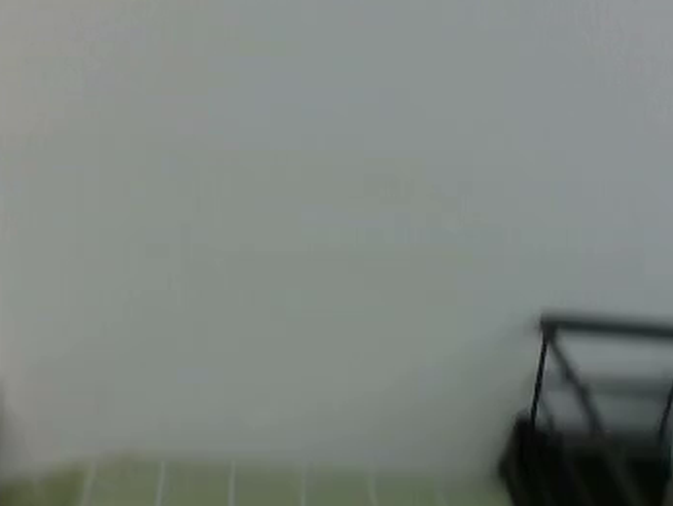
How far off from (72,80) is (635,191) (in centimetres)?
40.3

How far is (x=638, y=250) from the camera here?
2.855 ft

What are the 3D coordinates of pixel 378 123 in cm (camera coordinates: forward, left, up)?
(81.8, -2.9, 9.0)

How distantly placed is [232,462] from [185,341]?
104 mm

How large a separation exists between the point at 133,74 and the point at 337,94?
0.459ft

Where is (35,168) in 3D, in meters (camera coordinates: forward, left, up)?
(0.820, 0.211, 0.060)

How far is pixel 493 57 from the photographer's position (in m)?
0.80

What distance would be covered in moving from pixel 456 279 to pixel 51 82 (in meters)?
0.32

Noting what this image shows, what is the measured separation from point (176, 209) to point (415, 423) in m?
0.26

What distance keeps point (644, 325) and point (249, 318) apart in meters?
0.30

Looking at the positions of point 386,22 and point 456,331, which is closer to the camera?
point 386,22

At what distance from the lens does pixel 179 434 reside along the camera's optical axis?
0.91 metres

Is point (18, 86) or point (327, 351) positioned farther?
point (327, 351)

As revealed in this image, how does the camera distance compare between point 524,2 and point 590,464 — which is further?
point 590,464

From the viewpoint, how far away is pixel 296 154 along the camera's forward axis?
82.4 cm

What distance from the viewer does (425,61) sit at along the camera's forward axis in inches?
31.58

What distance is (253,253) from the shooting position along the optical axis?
85.4 centimetres

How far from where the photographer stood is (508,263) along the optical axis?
86.8cm

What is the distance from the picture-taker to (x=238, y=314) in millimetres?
873

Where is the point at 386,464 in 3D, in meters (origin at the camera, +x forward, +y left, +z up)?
(0.934, -0.039, -0.168)

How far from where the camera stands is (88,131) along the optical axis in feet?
2.66
